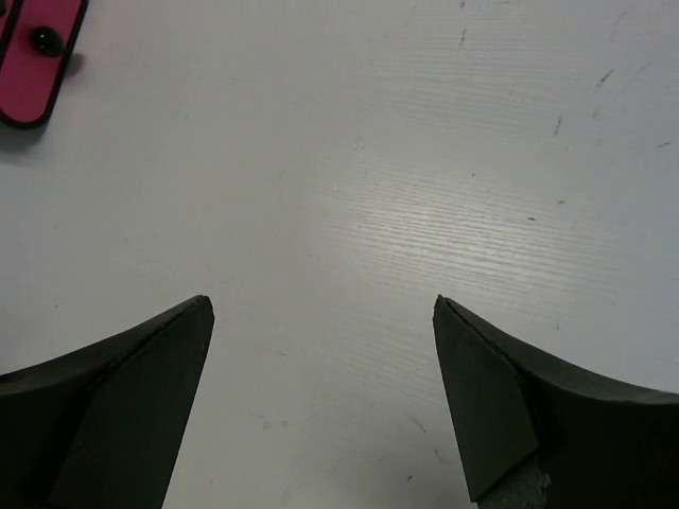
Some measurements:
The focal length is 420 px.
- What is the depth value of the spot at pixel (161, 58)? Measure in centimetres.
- 42.7 centimetres
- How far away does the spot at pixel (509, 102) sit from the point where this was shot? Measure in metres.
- 0.301 metres
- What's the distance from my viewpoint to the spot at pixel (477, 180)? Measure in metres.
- 0.299 metres
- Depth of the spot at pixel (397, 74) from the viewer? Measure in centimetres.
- 33.4 centimetres
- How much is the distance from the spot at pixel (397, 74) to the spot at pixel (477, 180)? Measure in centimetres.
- 11.3 centimetres
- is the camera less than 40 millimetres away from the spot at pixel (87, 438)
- No
